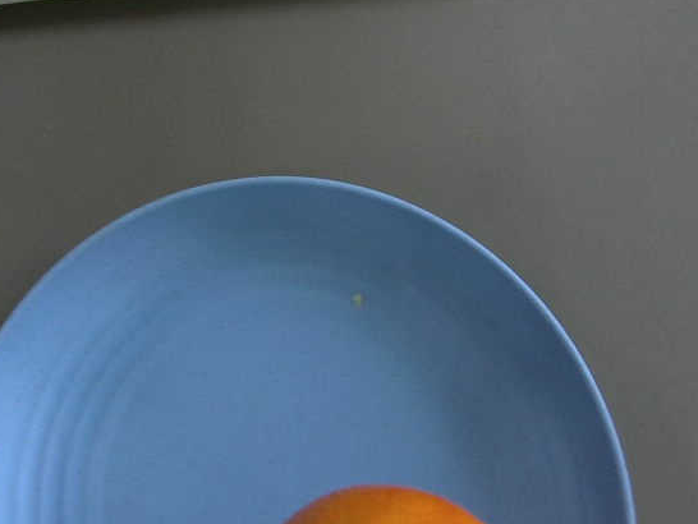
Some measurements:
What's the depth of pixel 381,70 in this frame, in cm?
23.8 centimetres
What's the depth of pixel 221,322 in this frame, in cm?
22.2 centimetres
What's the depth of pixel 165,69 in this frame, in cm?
24.4 centimetres
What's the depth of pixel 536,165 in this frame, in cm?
22.8 centimetres
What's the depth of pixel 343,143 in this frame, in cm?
23.5 centimetres
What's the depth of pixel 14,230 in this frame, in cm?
23.8 centimetres
